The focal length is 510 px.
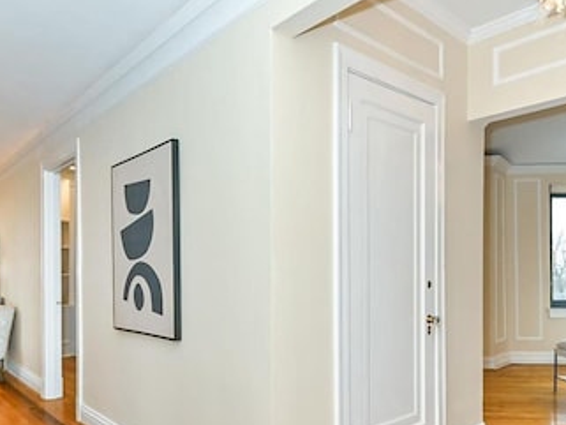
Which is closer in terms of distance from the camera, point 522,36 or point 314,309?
point 314,309

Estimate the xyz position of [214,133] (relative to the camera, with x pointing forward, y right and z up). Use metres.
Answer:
(2.55, -0.34, 0.37)

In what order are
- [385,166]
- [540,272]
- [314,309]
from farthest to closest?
[540,272] > [385,166] > [314,309]

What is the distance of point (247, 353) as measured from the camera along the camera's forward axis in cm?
224

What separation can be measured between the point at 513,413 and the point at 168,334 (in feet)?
10.1

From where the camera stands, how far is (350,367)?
2.41 metres

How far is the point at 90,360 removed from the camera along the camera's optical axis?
3.74m

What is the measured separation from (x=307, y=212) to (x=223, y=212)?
16.3 inches

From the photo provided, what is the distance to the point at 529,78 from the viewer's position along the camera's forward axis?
304 centimetres

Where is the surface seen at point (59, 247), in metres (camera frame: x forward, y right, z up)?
(4.71, -2.08, -0.34)

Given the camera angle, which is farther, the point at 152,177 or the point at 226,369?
the point at 152,177

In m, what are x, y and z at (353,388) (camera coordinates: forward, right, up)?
(2.43, 0.34, -0.87)

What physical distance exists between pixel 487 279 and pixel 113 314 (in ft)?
15.4

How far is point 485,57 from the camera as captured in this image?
3.31 meters

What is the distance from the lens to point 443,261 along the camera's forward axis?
304cm

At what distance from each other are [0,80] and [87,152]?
0.71m

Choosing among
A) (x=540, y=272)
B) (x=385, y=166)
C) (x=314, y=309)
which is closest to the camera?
(x=314, y=309)

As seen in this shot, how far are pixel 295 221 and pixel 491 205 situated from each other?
486 cm

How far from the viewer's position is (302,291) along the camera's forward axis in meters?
2.26

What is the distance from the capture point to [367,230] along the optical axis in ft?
8.55

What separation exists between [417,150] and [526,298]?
4.58m

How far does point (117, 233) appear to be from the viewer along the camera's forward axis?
333 cm
